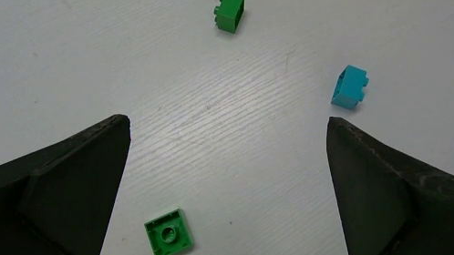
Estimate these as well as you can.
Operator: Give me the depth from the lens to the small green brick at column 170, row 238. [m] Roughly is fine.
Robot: 0.31
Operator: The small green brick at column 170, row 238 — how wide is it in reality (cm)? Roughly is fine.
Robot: 3
